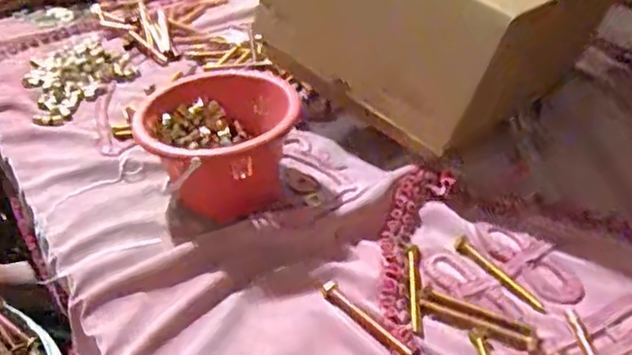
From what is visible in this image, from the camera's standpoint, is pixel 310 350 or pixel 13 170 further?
pixel 13 170

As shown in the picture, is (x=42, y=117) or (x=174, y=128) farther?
(x=42, y=117)

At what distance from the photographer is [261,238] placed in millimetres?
634

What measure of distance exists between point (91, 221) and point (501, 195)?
46.8 centimetres

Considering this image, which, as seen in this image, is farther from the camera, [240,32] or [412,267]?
[240,32]

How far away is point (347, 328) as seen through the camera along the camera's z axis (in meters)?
0.57

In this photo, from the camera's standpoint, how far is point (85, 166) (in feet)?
2.38

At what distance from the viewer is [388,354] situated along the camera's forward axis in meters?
0.55

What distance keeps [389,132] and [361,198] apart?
129 millimetres

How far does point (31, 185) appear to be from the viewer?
2.317ft

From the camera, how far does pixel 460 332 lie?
0.57m

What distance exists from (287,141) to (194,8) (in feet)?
1.39

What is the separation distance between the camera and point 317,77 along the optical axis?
0.86 metres

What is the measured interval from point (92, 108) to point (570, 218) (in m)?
0.62

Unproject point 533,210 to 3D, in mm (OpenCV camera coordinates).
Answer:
(250, 40, 736)

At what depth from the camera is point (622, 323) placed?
0.60 meters

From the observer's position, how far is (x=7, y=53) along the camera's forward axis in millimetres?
883

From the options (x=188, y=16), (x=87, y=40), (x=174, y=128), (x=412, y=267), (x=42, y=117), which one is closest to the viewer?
(x=412, y=267)

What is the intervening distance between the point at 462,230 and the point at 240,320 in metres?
0.26

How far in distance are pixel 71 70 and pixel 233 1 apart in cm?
33.5

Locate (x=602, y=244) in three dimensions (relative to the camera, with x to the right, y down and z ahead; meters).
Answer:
(0.323, 0.077, 0.728)

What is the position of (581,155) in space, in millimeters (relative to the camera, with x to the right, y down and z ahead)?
(300, -24, 733)

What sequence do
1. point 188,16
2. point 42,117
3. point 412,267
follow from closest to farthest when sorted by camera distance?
point 412,267 → point 42,117 → point 188,16
